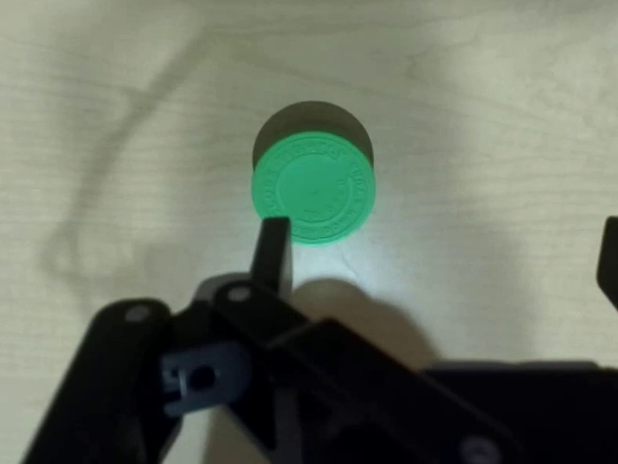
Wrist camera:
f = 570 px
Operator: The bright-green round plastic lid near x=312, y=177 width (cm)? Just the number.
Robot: 6.7
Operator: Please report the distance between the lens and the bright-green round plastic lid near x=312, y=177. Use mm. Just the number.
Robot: 311
